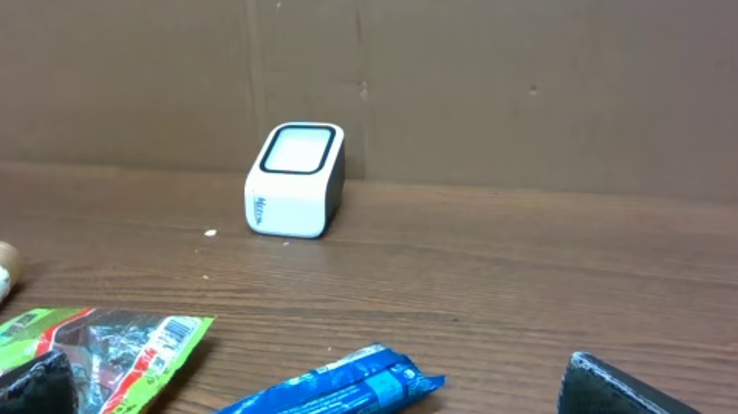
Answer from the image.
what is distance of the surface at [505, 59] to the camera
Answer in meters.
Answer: The depth is 0.572m.
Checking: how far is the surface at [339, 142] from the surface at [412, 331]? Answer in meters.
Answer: Around 0.239m, point to point.
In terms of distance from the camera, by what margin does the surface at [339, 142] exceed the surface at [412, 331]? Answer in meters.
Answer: Around 0.159m, I think.
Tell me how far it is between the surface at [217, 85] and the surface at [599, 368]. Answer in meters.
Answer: It's about 0.653m.
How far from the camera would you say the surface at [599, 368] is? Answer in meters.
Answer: Close to 0.088m.
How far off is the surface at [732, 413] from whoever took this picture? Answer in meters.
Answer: Depth: 0.325m.
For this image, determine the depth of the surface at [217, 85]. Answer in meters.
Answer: 0.662m.
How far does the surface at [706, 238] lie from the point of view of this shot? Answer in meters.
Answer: I'd estimate 0.507m.
